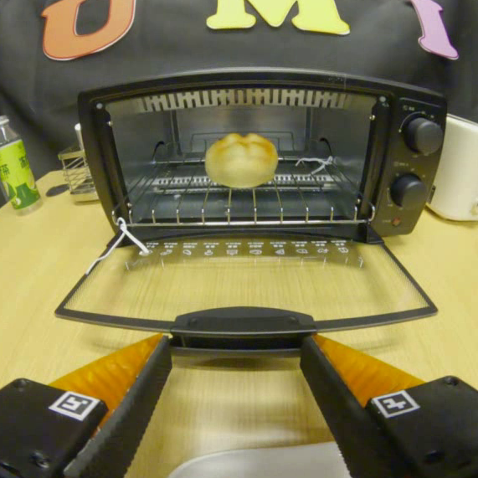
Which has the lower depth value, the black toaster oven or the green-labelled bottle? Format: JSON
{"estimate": "black toaster oven"}
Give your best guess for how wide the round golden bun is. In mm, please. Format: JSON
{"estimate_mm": 68}
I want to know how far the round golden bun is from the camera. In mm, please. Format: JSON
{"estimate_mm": 233}
